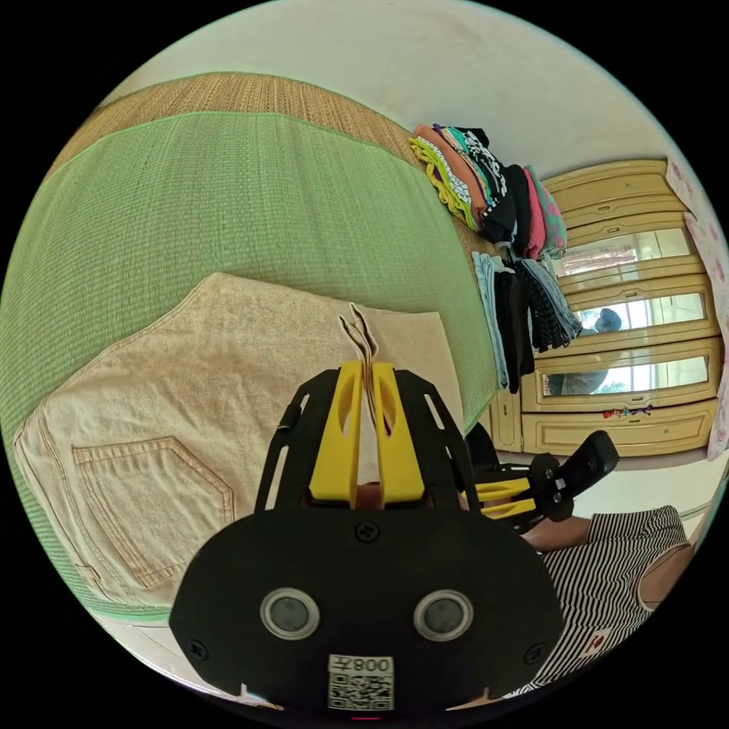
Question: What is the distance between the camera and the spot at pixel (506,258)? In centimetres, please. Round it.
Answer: Estimated at 125 centimetres.

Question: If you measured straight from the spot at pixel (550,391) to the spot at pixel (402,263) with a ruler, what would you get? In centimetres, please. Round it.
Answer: I get 207 centimetres.

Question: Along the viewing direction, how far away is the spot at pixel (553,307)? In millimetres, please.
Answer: Approximately 945 millimetres.

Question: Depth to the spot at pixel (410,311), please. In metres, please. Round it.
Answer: 0.53 metres from the camera.

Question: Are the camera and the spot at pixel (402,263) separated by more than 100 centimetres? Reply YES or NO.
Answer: NO.

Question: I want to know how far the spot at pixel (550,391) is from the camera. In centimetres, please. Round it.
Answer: Looks like 163 centimetres.

